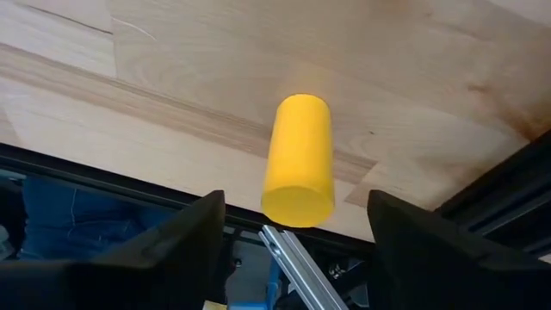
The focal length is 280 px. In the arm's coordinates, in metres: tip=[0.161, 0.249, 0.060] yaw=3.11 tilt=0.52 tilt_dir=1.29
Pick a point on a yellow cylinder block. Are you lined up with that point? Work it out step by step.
Yellow cylinder block: at (299, 161)
Where the gripper would land: (302, 203)
Error right in the image ≈ -0.002 m
Error up in the image ≈ 0.013 m
Image right, in the arm's axes = (cos(yaw), sin(yaw)) = (cos(3.11), sin(3.11)) = (-1.000, 0.032)
Image up, in the arm's axes = (-sin(yaw), cos(yaw)) = (-0.032, -1.000)
Move = error right × image right + error up × image up = -0.002 × (-1.000, 0.032) + 0.013 × (-0.032, -1.000) = (0.002, -0.013) m
Target = tip + move = (0.161, 0.249) + (0.002, -0.013) = (0.163, 0.236) m
Length of the move = √(0.002² + (-0.013)²) = 0.013 m
Lined up (within 0.02 m)? 0.013 < 0.02, so yes
